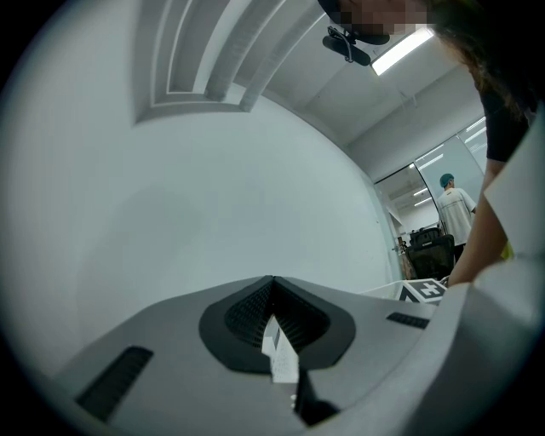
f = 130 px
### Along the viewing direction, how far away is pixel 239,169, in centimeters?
Pixel 239,169 sits about 49.7 cm away.

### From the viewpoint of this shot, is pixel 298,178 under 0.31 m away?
No.

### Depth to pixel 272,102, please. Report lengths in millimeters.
Pixel 272,102 sits about 973 mm away.

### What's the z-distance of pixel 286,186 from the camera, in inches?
Somewhere near 24.2 in.

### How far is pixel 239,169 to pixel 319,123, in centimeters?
The distance is about 233.2 cm.

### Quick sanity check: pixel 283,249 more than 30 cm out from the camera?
Yes.

